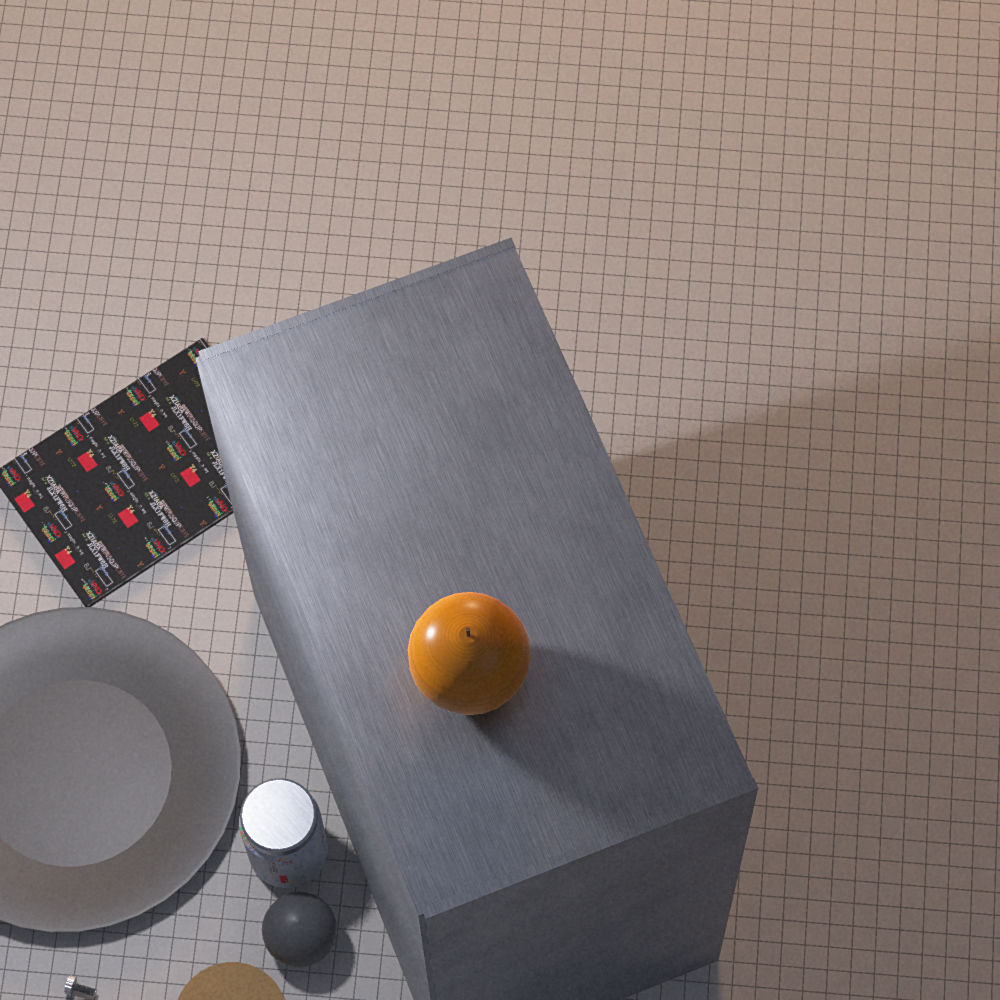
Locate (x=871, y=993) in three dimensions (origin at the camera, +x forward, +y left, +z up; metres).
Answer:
(2.347, -0.281, -0.373)

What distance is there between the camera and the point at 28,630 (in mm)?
2443

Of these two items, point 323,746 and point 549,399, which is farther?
point 323,746

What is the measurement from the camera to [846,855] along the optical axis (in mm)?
2387

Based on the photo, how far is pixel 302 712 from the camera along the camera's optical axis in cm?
239.7

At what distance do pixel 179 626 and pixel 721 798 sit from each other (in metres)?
0.667

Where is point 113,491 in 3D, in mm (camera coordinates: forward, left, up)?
(2496, 310, 7)

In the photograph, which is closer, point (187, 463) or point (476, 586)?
point (476, 586)

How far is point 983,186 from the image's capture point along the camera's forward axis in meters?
2.599

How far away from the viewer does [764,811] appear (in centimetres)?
240.0

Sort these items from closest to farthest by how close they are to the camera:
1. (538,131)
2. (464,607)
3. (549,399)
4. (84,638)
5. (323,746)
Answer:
(464,607)
(549,399)
(323,746)
(84,638)
(538,131)

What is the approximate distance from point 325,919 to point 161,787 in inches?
7.13

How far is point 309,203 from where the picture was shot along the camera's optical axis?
8.532 ft

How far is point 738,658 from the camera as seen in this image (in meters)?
2.447

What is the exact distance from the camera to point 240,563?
8.141ft

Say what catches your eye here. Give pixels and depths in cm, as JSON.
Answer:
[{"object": "bolt", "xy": [77, 987], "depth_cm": 234.5}, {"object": "jar", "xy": [283, 833], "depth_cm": 229.2}]

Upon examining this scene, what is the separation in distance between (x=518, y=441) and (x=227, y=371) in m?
0.198

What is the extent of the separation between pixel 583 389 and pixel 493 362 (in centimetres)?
49.8
